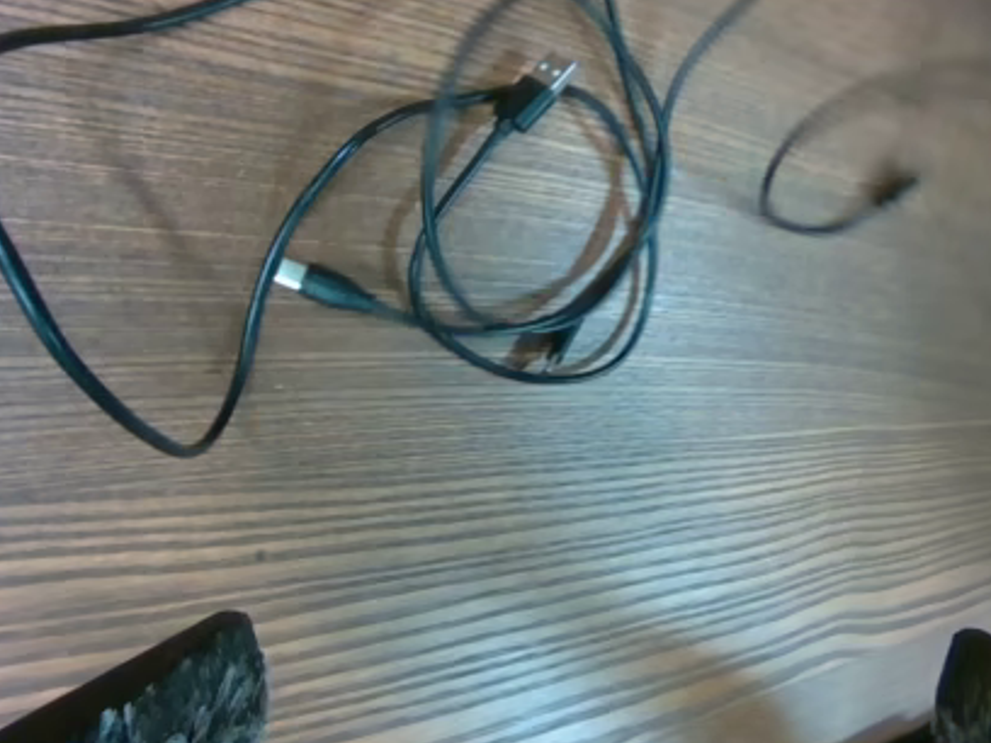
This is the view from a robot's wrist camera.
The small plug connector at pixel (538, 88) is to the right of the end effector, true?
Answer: no
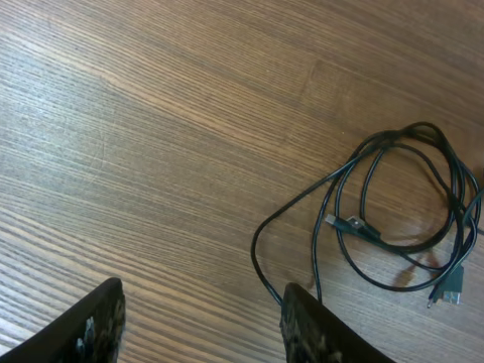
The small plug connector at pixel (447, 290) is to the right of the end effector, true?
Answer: yes
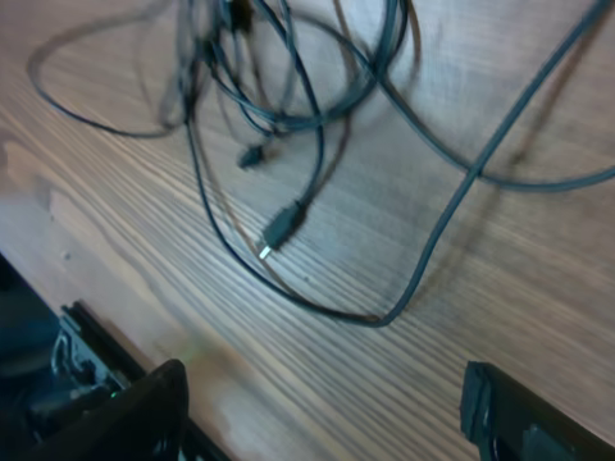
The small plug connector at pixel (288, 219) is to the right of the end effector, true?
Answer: no
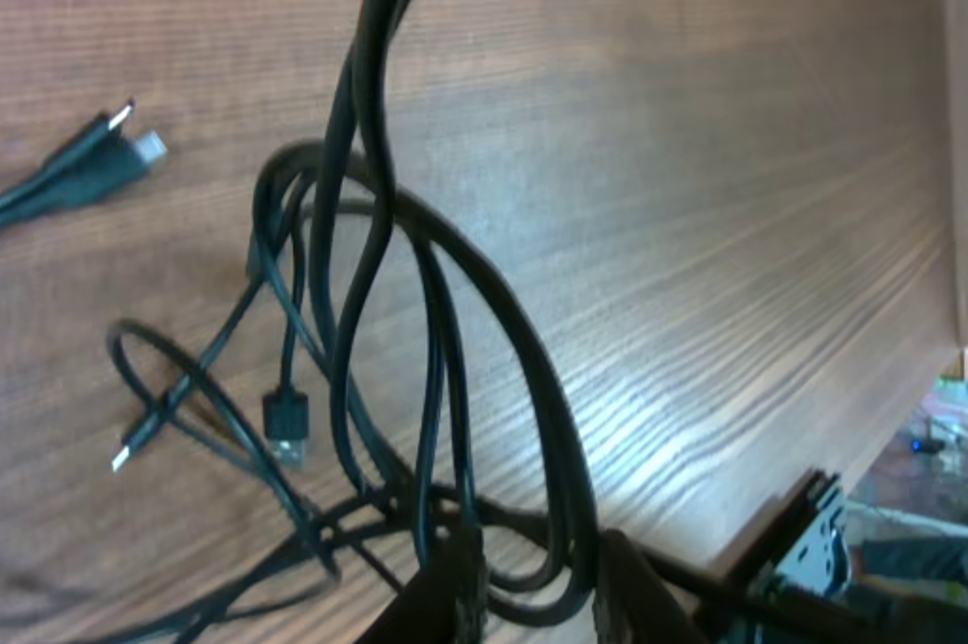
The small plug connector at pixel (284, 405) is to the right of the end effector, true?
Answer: no
